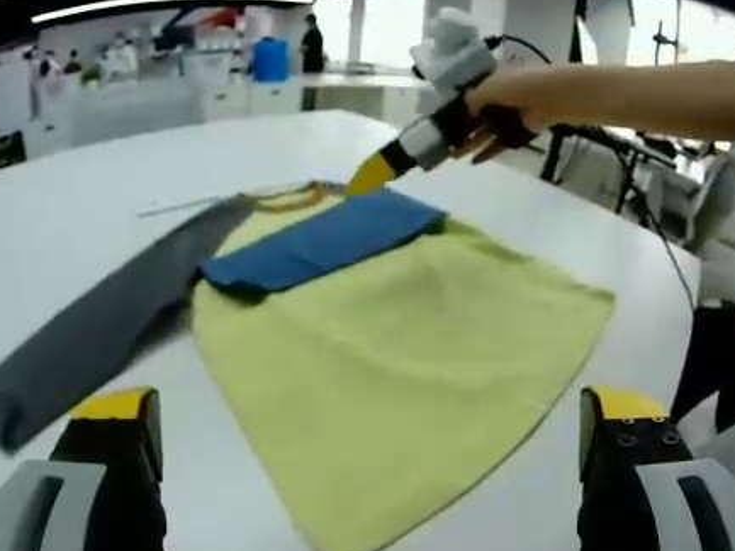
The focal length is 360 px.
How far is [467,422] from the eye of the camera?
0.22m

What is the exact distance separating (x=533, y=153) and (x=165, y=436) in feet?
16.61

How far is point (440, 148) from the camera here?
31.3cm

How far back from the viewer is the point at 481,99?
11.08 inches

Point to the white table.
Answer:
(14, 231)

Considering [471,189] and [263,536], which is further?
[471,189]

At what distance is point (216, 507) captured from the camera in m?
0.15

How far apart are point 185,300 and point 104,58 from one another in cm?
625.1

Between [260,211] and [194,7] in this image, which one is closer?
[260,211]

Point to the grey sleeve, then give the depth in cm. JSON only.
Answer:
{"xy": [90, 334], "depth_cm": 23.7}

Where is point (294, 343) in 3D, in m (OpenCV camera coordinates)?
(-0.055, 0.052, 0.270)

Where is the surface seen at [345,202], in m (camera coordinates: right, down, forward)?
(-0.030, -0.099, 0.486)

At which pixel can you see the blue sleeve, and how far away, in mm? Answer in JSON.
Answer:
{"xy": [319, 241], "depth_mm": 393}

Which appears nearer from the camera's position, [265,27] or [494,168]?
[494,168]

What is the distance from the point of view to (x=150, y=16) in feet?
13.44

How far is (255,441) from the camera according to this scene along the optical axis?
0.643 ft

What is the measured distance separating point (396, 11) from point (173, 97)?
5380 mm

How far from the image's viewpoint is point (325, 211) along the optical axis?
1.517 ft

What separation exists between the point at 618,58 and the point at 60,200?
515.5 cm

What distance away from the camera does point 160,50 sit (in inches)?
175.28
